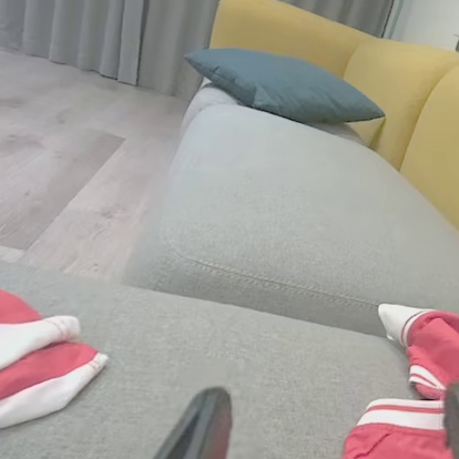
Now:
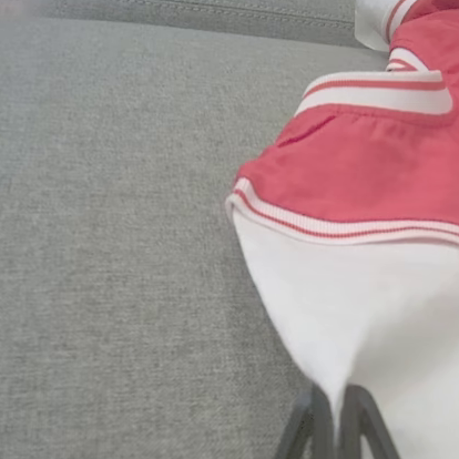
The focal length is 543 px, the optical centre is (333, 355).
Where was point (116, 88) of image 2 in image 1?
[222, 377]
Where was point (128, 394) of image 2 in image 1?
out of view
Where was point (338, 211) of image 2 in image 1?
out of view
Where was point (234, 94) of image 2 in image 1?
[302, 389]
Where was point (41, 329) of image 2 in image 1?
out of view
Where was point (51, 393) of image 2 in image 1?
out of view
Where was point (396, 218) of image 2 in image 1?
out of view
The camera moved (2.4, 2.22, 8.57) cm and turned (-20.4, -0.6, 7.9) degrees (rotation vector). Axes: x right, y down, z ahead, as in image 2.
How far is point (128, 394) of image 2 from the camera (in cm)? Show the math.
Match in image 1: out of view, so can't triangulate
Depth by eye ≈ 13.8 cm
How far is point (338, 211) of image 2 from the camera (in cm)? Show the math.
Match in image 1: out of view, so can't triangulate
Depth by eye ≈ 18.2 cm
